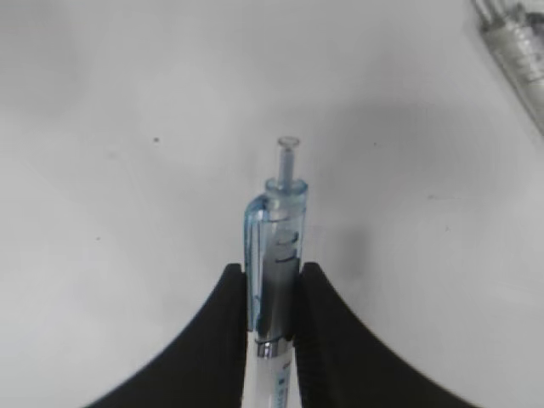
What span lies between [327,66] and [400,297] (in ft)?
0.277

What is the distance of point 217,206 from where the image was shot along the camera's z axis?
14.1 cm

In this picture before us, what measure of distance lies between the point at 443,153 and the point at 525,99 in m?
0.026

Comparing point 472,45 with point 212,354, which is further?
point 472,45

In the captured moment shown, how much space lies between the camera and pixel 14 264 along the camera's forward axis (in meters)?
0.158

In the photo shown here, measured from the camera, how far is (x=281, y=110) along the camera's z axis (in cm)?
12.6

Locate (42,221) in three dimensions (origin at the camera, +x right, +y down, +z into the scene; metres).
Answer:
(-0.082, 0.012, 0.149)

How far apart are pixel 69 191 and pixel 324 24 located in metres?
0.100

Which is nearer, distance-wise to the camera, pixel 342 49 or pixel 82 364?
pixel 342 49

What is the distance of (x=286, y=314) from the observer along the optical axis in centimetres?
11.4

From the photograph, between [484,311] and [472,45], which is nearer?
[472,45]

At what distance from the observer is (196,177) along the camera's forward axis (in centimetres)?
13.7

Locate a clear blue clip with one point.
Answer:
(276, 224)

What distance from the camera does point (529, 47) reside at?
106mm

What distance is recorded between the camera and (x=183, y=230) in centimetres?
14.6

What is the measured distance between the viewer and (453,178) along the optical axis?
131mm

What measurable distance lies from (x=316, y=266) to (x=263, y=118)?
1.87 inches

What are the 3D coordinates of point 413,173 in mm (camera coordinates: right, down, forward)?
(44, -4, 131)
